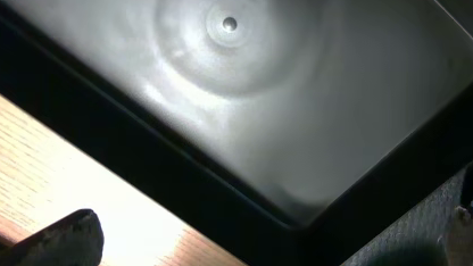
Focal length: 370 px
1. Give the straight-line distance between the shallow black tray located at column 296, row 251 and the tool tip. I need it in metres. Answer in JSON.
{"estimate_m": 0.160}
